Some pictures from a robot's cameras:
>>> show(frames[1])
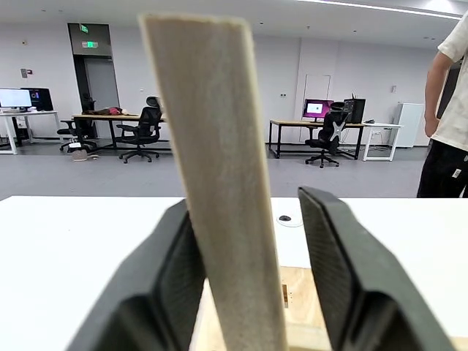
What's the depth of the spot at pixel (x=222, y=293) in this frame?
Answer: 7.9 cm
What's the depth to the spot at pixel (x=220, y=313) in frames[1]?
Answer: 8.4 cm
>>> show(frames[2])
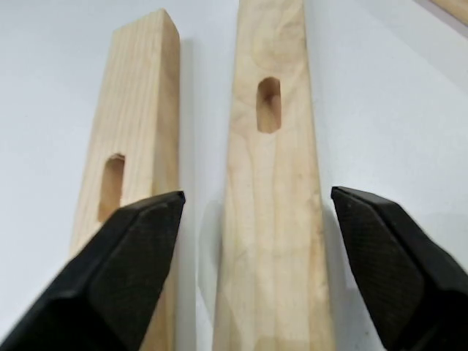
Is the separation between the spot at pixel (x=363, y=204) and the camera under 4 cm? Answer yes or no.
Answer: no
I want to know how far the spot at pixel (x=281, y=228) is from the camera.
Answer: 9.5 cm
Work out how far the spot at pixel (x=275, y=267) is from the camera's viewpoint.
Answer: 8.8 cm
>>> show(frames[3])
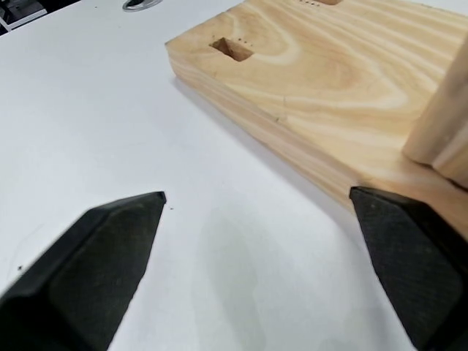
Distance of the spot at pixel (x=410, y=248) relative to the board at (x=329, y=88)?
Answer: 9.8 cm
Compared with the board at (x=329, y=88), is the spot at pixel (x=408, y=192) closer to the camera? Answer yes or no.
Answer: yes
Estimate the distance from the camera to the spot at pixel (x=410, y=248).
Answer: 6.3 cm
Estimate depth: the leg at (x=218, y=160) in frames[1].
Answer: 6.2 cm
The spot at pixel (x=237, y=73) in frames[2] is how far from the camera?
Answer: 13.5 cm
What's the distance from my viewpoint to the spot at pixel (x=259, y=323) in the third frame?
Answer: 9.7 cm
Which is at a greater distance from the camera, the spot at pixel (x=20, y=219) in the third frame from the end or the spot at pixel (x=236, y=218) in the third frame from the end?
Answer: the spot at pixel (x=20, y=219) in the third frame from the end
